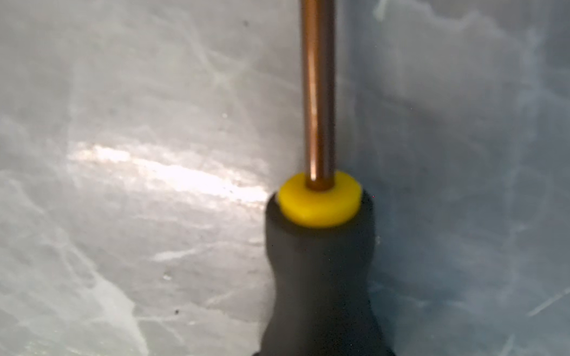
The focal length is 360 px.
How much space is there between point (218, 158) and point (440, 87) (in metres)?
0.04

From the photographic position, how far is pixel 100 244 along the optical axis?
0.301 feet

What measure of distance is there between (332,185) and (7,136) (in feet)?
0.22

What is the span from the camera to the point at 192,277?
0.09m

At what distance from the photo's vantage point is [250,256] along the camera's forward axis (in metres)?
0.09

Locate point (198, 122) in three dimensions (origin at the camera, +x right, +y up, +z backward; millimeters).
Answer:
(-15, 10, -70)

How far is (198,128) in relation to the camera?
0.07 m

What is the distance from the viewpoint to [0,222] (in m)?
0.09

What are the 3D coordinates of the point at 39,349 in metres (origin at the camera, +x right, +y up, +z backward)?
(-0.070, -0.046, -0.120)

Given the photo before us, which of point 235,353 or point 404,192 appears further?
point 235,353

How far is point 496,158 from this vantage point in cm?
6.1

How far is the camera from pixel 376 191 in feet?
0.23

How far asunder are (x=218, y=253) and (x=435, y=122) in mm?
55

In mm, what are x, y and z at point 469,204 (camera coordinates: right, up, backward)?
(36, -5, -67)

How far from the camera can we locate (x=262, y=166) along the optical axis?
0.237 feet

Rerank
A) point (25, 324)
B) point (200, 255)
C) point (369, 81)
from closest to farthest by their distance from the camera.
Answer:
point (369, 81), point (200, 255), point (25, 324)

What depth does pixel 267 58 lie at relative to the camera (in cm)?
6.1

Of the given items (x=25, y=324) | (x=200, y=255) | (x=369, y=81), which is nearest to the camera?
(x=369, y=81)

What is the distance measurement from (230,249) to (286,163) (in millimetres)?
26

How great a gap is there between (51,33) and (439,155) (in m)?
0.07

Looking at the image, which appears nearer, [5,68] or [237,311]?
[5,68]

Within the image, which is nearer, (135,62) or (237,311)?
(135,62)
